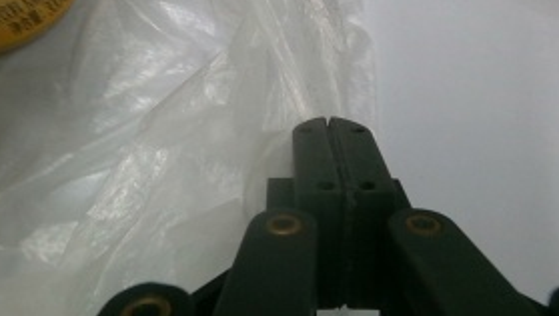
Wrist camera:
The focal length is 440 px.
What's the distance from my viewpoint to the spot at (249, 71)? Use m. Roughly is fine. Around 0.11 m.
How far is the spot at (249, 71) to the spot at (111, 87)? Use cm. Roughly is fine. It's about 3 cm.
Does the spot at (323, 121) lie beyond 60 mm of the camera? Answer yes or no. yes
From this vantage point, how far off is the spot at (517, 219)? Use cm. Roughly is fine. Around 11 cm.
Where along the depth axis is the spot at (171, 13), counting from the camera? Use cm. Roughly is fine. The spot at (171, 13) sits about 12 cm away.
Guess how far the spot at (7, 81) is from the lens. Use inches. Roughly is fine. About 5 in from the camera.
